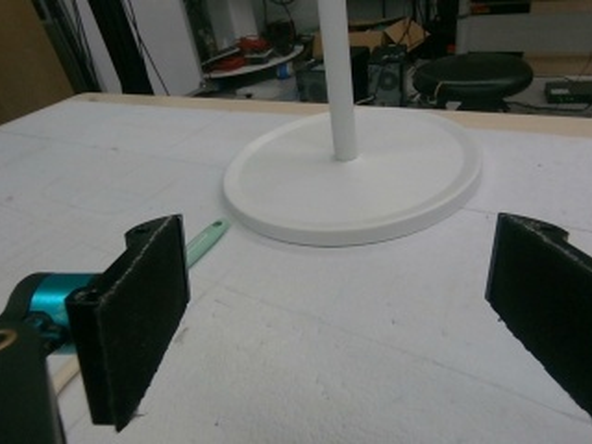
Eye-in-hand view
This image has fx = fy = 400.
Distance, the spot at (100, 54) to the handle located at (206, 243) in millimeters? 1949
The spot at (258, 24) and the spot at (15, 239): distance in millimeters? 3233
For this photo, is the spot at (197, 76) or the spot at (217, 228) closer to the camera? spot at (217, 228)
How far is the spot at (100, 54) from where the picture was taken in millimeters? 1851
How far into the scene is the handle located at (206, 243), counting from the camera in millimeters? 281
